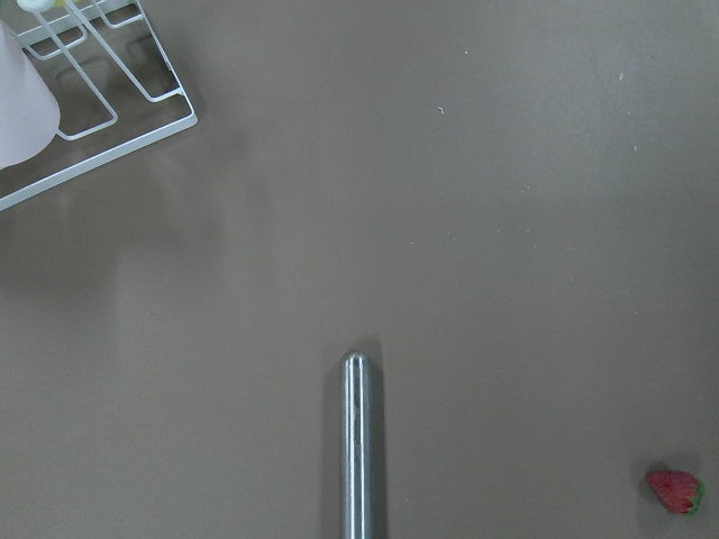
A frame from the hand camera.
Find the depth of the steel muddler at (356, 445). Looks like 38.3 cm.
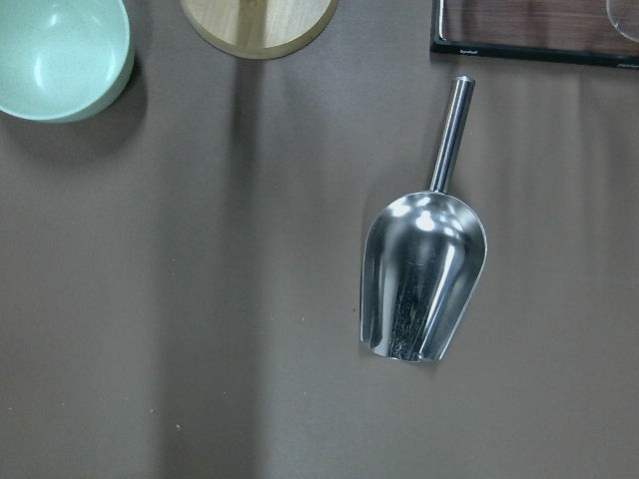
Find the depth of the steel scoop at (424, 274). Looks like 38.2 cm.
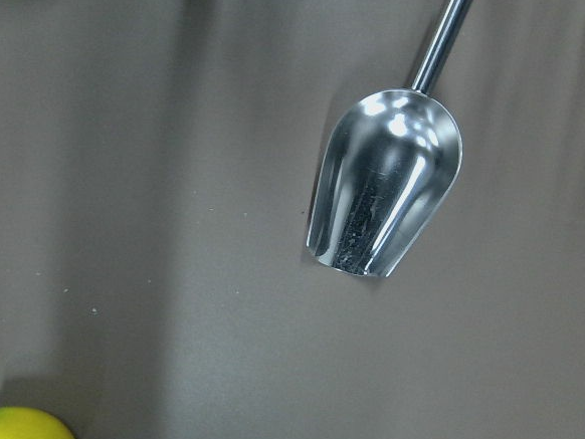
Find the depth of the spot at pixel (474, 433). Looks like 41.0 cm.
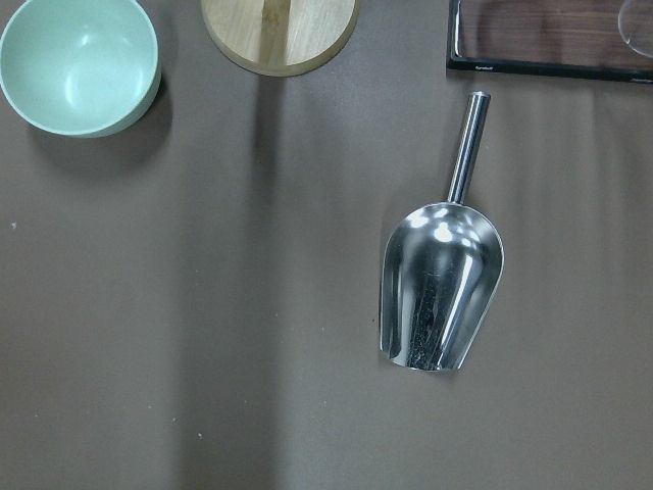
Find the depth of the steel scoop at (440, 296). Looks like 39.9 cm.
